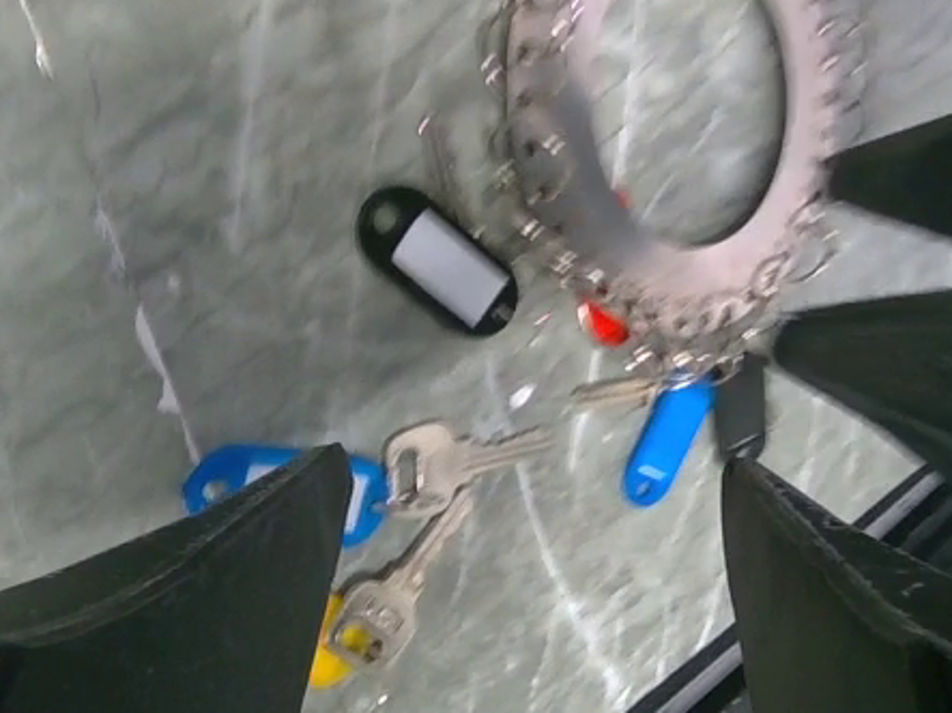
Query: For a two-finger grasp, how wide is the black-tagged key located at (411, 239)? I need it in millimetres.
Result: Probably around 21 mm.
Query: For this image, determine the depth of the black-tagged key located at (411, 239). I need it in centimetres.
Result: It's roughly 19.8 cm from the lens.
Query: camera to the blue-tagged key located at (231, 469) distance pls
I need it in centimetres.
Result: Looks like 18.1 cm.
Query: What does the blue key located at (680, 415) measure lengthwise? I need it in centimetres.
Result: close to 4.4 cm
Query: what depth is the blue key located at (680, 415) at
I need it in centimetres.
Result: Somewhere near 27.3 cm.
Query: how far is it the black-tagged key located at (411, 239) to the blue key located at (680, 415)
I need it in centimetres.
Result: ~11.4 cm
